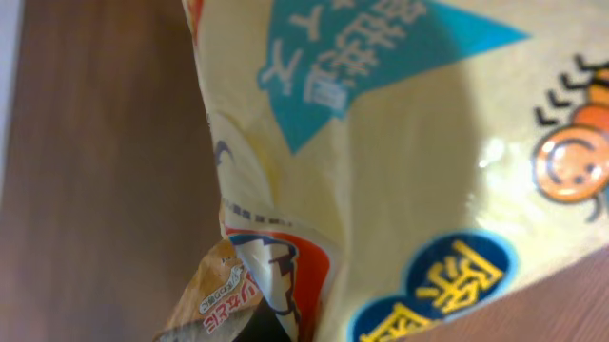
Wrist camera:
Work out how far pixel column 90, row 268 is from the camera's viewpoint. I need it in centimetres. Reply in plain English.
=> In camera coordinates, pixel column 90, row 268 has a depth of 29.7 cm.
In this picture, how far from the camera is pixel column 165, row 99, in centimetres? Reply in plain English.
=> Measured from the camera, pixel column 165, row 99 is 25.2 cm away.
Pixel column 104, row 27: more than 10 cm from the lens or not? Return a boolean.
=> true
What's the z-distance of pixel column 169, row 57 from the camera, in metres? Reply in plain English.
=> Pixel column 169, row 57 sits 0.247 m from the camera.
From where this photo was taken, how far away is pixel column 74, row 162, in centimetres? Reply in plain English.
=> The estimated depth of pixel column 74, row 162 from the camera is 29.1 cm.
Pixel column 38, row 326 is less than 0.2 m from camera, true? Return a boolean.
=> false
